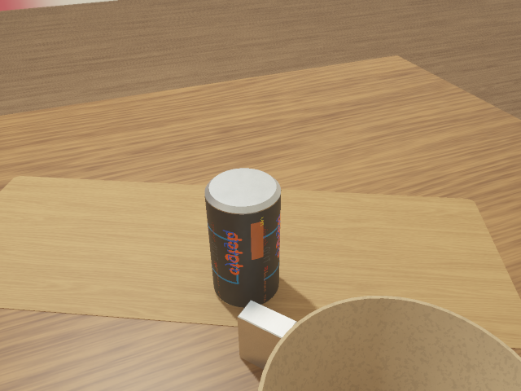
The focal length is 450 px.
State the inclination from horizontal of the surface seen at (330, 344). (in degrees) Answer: about 65 degrees
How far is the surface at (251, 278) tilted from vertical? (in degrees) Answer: about 0 degrees
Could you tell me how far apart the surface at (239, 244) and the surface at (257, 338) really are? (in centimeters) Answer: about 7.7 cm
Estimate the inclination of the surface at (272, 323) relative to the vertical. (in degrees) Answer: about 90 degrees
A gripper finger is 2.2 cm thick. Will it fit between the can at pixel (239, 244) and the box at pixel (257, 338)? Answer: yes
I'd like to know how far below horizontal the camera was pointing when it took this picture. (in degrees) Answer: about 36 degrees
